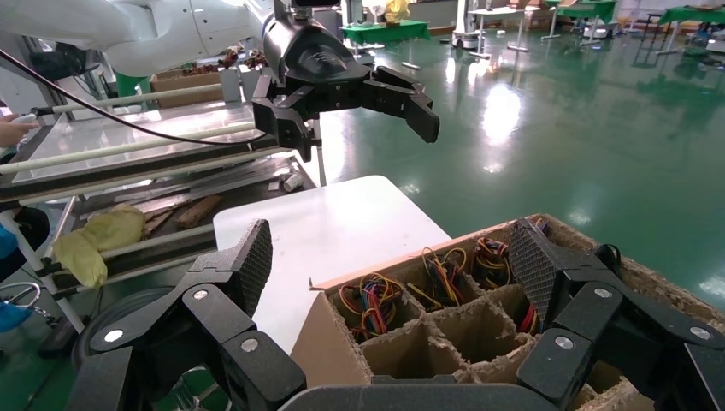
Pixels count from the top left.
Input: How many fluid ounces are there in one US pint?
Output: 16 fluid ounces
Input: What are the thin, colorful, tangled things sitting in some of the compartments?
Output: Bundles of wires
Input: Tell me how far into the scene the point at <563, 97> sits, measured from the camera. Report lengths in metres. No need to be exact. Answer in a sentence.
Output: Measured from the camera, the point at <563, 97> is 4.1 m away.
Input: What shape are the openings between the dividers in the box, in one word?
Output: Rectangular
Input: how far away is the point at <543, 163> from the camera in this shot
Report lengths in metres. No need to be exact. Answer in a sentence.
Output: The camera is separated from the point at <543, 163> by 2.9 m.
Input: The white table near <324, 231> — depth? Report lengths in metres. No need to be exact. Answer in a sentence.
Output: Measured from the camera, the white table near <324, 231> is 1.0 m away.
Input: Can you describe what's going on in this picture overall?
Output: A black gripper is positioned over a divided cardboard box holding bundles of colored wires, with a white tabletop next to it. Another black gripper on a white robot arm hangs above, near a metal rack. Behind them is a large room with a shiny green floor and several tables.
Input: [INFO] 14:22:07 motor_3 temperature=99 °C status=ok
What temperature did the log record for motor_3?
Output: 99 °C
